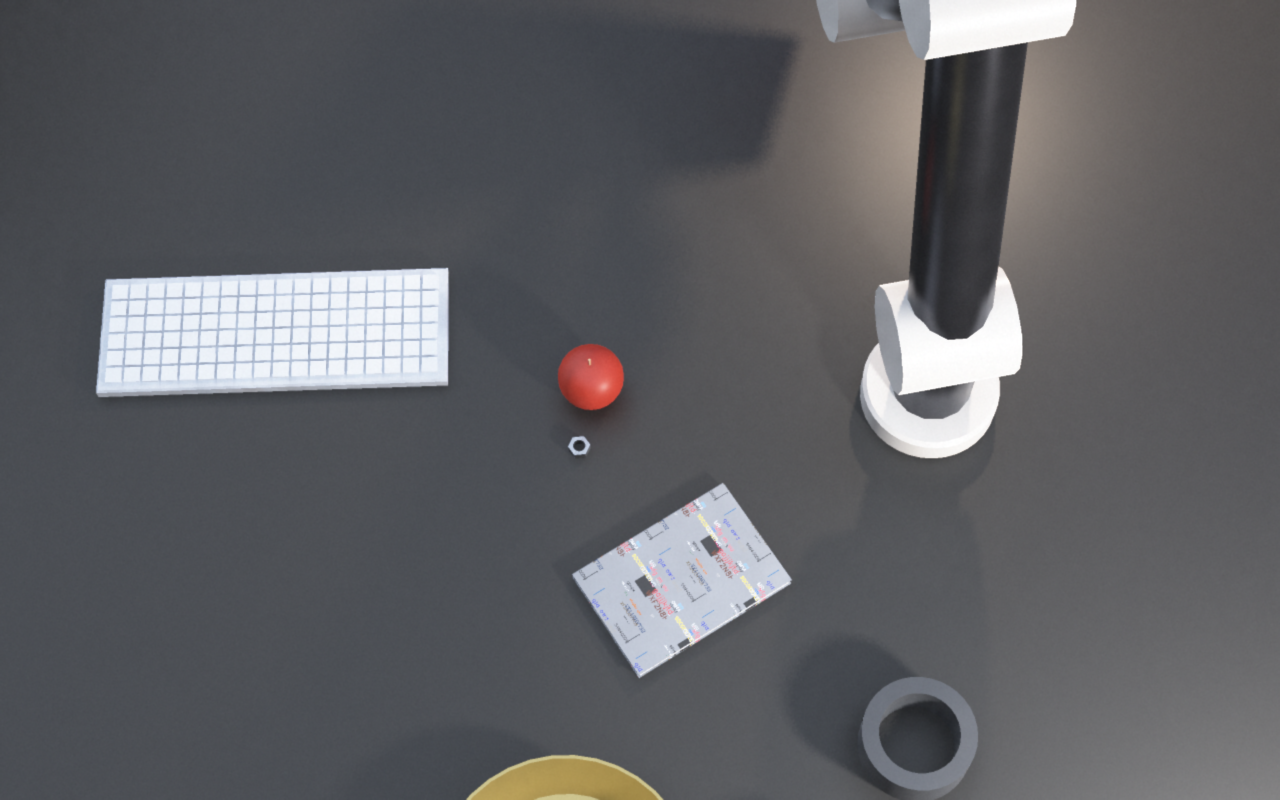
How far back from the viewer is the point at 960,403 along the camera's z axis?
6.643 feet

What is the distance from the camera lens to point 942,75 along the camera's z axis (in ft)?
5.393

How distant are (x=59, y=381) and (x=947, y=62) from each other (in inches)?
39.39

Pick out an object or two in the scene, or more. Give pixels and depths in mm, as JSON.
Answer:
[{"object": "keyboard", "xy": [274, 332], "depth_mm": 2113}]

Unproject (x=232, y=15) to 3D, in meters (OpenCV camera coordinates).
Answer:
(-0.455, -0.429, 2.288)

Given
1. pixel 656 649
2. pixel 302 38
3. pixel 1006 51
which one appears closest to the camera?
pixel 1006 51

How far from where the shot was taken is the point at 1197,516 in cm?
203.5

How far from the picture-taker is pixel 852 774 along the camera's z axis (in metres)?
1.934

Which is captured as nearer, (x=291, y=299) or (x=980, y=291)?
(x=980, y=291)

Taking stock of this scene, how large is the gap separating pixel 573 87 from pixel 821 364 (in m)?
0.424

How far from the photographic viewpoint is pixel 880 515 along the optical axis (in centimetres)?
203.9

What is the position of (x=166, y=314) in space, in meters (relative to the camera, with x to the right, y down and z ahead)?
(-0.490, -0.089, 2.122)

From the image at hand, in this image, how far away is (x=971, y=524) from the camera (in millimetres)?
2034

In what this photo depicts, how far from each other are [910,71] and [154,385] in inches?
34.60

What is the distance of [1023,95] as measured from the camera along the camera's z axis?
2235mm

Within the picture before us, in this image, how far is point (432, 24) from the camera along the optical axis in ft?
7.481

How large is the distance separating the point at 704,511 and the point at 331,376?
407mm

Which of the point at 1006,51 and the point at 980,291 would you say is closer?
the point at 1006,51
